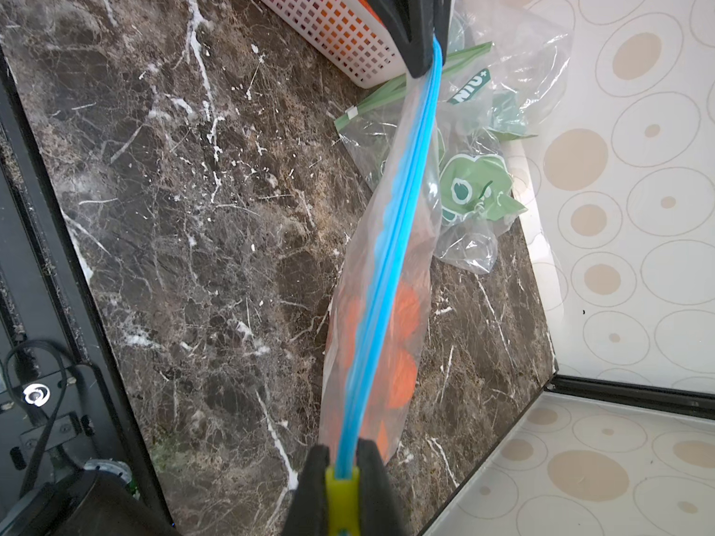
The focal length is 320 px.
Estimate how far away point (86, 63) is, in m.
0.274
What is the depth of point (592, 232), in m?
0.607
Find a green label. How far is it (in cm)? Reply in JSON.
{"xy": [468, 90], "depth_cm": 42.6}
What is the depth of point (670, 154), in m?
0.497
